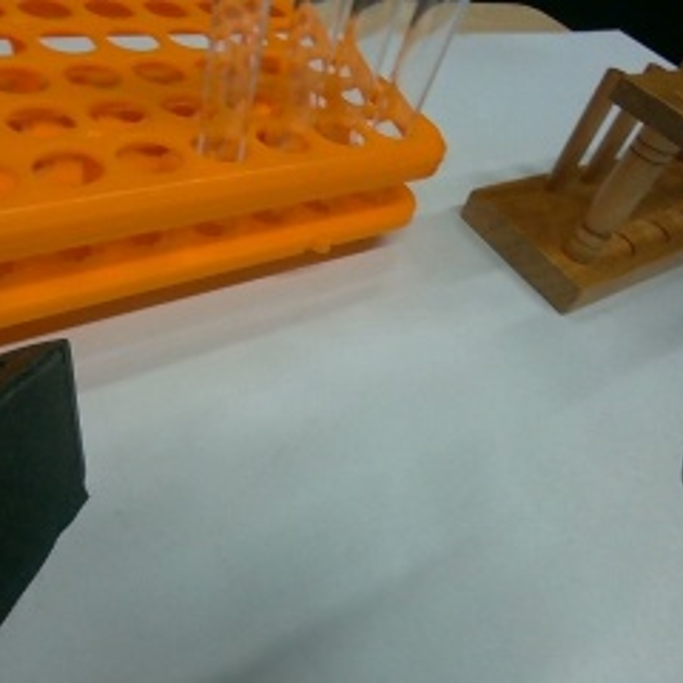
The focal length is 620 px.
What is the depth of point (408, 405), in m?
0.203
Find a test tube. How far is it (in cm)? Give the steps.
Location: (243, 58)
Opposite edges: (206, 75), (253, 82)
Apparent size = √((253 - 206)² + (82 - 75)²) = 48 px
Physical size ≈ 1.3 cm
Distance = focal length · physical size / apparent size = 620 · 1.3 / 48 = 16.8 cm
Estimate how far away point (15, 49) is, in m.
0.201
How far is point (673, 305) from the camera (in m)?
0.280
